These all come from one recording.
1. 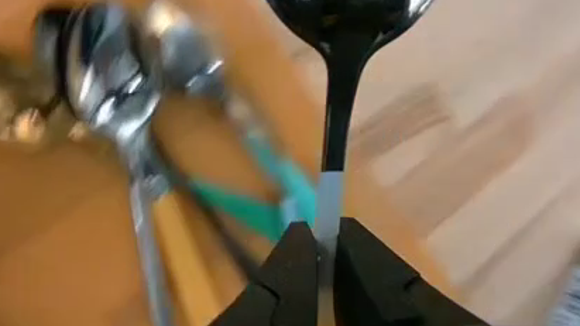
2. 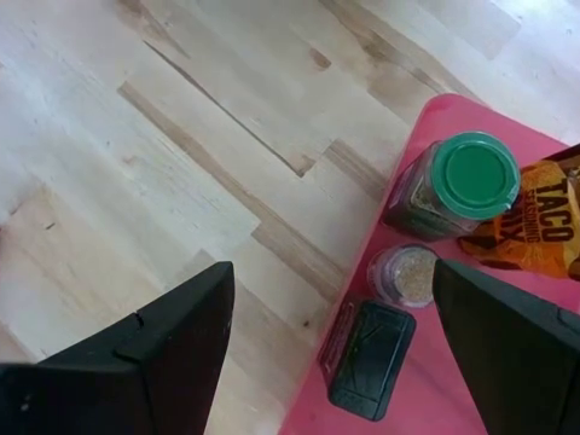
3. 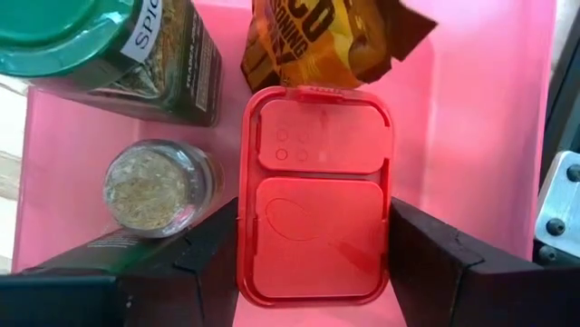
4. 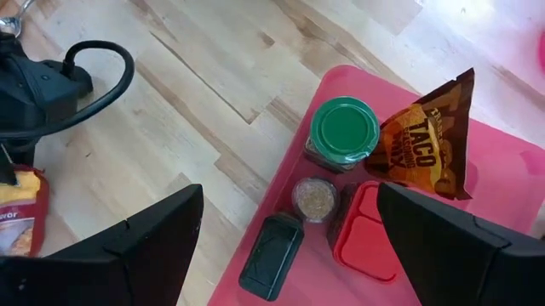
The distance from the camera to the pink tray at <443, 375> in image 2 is 28 centimeters.
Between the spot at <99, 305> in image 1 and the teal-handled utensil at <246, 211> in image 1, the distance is 9 centimeters.
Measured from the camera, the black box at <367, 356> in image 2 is 20 centimeters away.
